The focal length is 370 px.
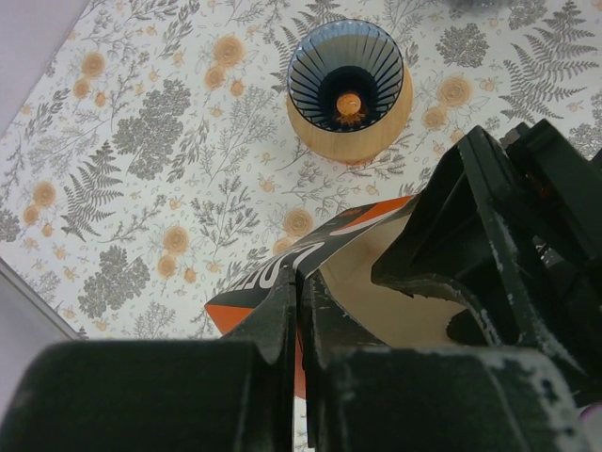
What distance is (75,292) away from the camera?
0.562 meters

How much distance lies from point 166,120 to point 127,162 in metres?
0.087

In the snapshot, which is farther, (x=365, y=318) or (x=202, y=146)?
(x=202, y=146)

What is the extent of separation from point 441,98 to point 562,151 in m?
0.390

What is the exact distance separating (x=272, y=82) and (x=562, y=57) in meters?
0.365

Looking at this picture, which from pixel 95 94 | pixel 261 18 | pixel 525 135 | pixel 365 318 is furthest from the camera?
pixel 95 94

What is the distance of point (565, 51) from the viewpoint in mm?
443

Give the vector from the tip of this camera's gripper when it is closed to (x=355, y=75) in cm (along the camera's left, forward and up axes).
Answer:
(-4.8, 20.2, 16.4)

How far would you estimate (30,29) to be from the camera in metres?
0.530

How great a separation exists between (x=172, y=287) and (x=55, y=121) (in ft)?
1.069

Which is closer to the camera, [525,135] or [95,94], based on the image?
[525,135]

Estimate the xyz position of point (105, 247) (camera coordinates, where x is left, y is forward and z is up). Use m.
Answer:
(0.304, 0.554, -0.030)

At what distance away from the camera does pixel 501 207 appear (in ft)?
0.353

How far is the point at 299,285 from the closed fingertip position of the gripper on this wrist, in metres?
0.023

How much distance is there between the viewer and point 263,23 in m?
0.513

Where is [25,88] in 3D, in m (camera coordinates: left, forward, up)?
(0.444, 0.576, 0.219)

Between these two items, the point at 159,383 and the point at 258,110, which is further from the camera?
the point at 258,110

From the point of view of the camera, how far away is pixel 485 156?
122 millimetres

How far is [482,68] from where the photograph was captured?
1.511 feet

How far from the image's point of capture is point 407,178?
47.6cm

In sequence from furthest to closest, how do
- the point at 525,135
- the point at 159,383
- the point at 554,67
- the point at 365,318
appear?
the point at 554,67 → the point at 365,318 → the point at 525,135 → the point at 159,383

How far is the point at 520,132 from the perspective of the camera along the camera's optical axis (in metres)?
0.131

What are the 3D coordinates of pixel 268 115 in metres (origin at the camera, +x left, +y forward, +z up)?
(0.053, 0.510, 0.155)

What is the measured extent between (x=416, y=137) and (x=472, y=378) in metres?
0.478

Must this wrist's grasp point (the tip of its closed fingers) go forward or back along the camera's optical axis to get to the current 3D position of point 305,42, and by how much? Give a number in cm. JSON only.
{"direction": "forward", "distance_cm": 15.9}

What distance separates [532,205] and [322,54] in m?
0.268

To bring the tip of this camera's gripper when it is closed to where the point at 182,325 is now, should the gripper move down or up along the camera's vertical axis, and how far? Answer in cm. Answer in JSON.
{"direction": "down", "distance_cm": 12.2}
